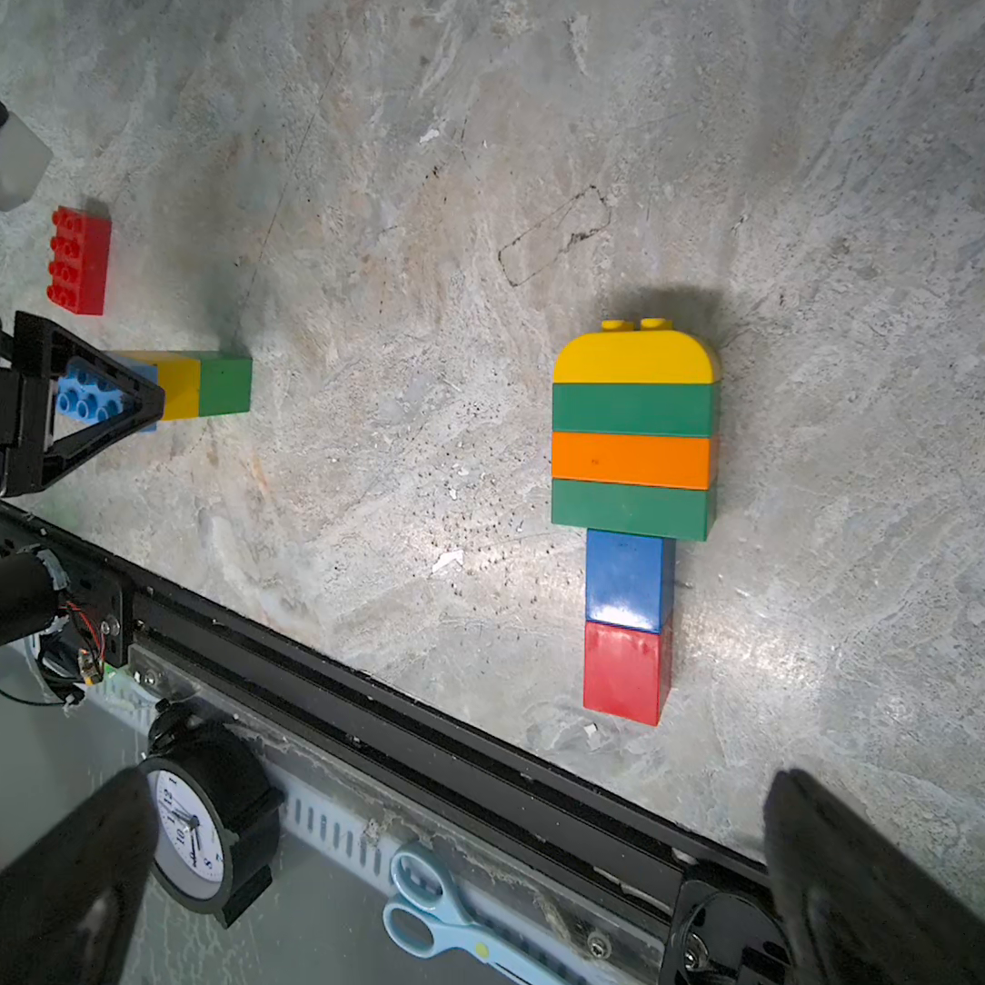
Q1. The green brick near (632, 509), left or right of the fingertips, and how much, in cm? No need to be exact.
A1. Should be 7 cm right.

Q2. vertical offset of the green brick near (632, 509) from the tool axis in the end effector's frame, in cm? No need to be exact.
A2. It's 4 cm down.

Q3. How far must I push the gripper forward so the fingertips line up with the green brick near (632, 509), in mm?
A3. I'd say 154 mm.

